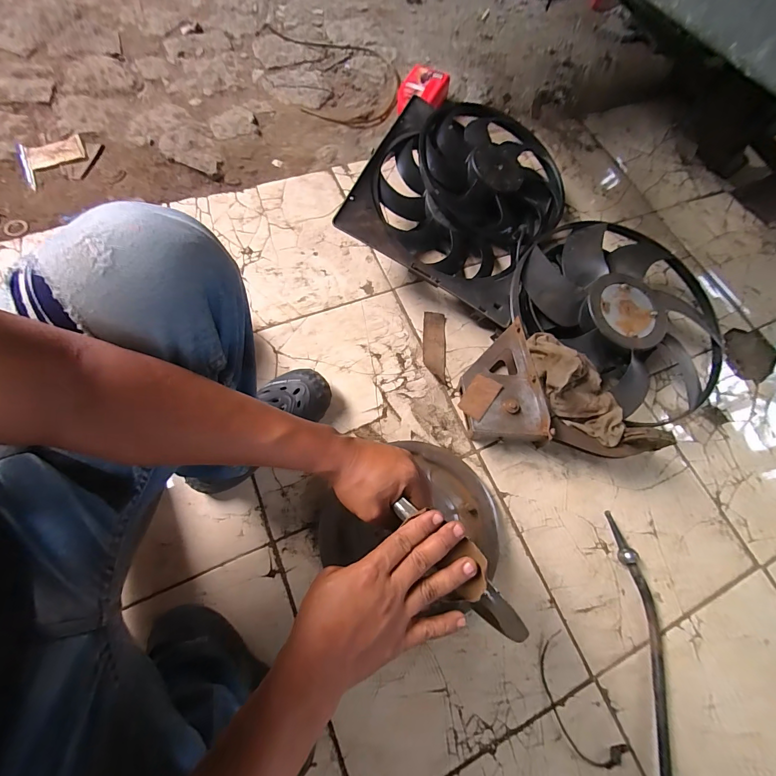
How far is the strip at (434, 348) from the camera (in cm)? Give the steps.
Opposite edges: (439, 312), (440, 383)
Actual size ~ 15.6 cm
Size in pixels = sqrt((440 - 439)**2 + (383 - 312)**2) = 71 px
Focal length ~ 360 px
Distance = focal length * actual size / size in pixels = 360 * 15.6 / 71 = 79.1 cm
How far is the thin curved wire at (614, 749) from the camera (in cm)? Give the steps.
Opposite edges: (538, 657), (619, 766)
Actual size ~ 21.8 cm
Size in pixels = sqrt((619 - 538)**2 + (766 - 657)**2) = 136 px
Distance = focal length * actual size / size in pixels = 360 * 21.8 / 136 = 57.7 cm
